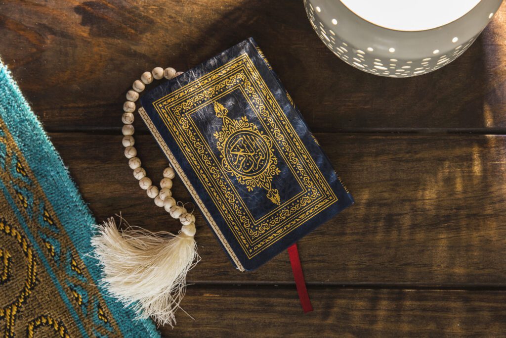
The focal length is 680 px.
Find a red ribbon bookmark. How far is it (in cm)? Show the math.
Pixel: (299, 278)
Endpoints: (291, 246), (308, 312)
Size in the image = √((308 − 291)² + (312 − 246)²) = 68 px
Real size ≈ 5.0 cm
Depth = focal length × real size / size in the image = 680 × 5.0 / 68 = 50.0 cm
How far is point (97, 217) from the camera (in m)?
0.497
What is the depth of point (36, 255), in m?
0.490
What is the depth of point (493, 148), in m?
0.499
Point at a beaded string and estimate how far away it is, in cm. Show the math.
Pixel: (135, 161)
Endpoints: (136, 80), (184, 225)
Size in the image = √((184 − 136)² + (225 − 80)²) = 153 px
Real size ≈ 10.9 cm
Depth = focal length × real size / size in the image = 680 × 10.9 / 153 = 48.4 cm
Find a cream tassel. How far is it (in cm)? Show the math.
Pixel: (146, 267)
Endpoints: (98, 234), (184, 294)
Size in the image = √((184 − 98)² + (294 − 234)²) = 105 px
Real size ≈ 7.5 cm
Depth = focal length × real size / size in the image = 680 × 7.5 / 105 = 48.6 cm
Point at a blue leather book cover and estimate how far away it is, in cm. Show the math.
Pixel: (244, 153)
Endpoints: (189, 70), (299, 238)
Size in the image = √((299 − 189)² + (238 − 70)²) = 201 px
Real size ≈ 14.2 cm
Depth = focal length × real size / size in the image = 680 × 14.2 / 201 = 48.0 cm
